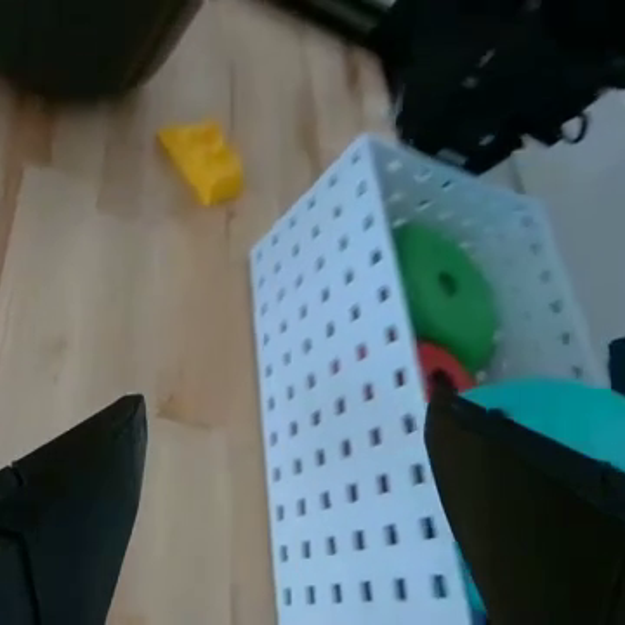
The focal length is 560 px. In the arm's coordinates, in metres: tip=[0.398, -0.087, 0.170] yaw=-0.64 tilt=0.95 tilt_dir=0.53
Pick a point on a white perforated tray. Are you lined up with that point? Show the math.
White perforated tray: pixel (361, 537)
Spot straight below the gripper: (65, 533)
Gap right in the picture ~ 0.111 m
Gap up in the picture ~ -0.002 m
Picture right, in the arm's axes = (cos(yaw), sin(yaw)) = (cos(-0.64), sin(-0.64)) = (0.802, -0.597)
Picture up, in the arm's axes = (-sin(yaw), cos(yaw)) = (0.597, 0.802)
Move = gap right * picture right + gap up * picture up = 0.111 * (0.802, -0.597) + (-0.002) * (0.597, 0.802) = (0.088, -0.068) m
Target = tip + move = (0.398, -0.087) + (0.088, -0.068) = (0.486, -0.155) m
Distance to move = sqrt(0.088**2 + (-0.068)**2) = 0.111 m
Lined up (within 0.02 m)? 0.111 >= 0.02, so no
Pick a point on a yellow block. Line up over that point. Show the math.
Yellow block: pixel (207, 162)
Spot straight below the gripper: (65, 533)
Gap right in the picture ~ 0.053 m
Gap up in the picture ~ 0.233 m
Picture right, in the arm's axes = (cos(yaw), sin(yaw)) = (cos(-0.64), sin(-0.64)) = (0.802, -0.597)
Picture up, in the arm's axes = (-sin(yaw), cos(yaw)) = (0.597, 0.802)
Move = gap right * picture right + gap up * picture up = 0.053 * (0.802, -0.597) + 0.233 * (0.597, 0.802) = (0.182, 0.155) m
Target = tip + move = (0.398, -0.087) + (0.182, 0.155) = (0.580, 0.068) m
Distance to move = sqrt(0.182**2 + 0.155**2) = 0.239 m
Lined up already (within 0.02 m)? 0.239 >= 0.02, so no
